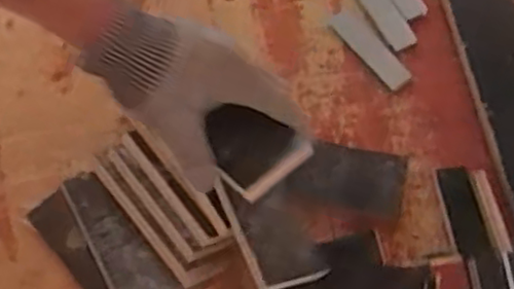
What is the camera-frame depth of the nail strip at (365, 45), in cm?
70.0
